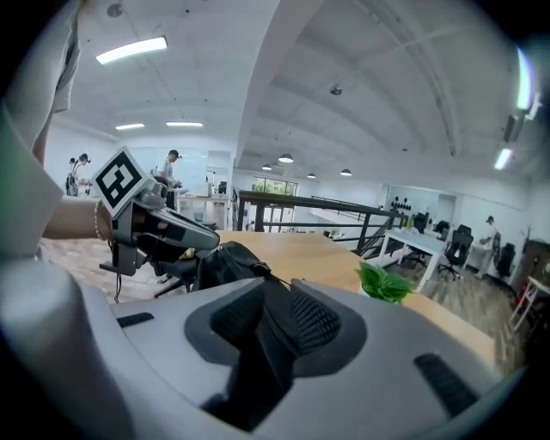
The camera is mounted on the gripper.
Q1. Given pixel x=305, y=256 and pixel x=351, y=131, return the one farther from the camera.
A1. pixel x=351, y=131

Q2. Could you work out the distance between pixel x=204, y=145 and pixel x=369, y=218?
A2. 547.9cm

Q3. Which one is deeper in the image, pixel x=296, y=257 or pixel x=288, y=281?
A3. pixel x=296, y=257

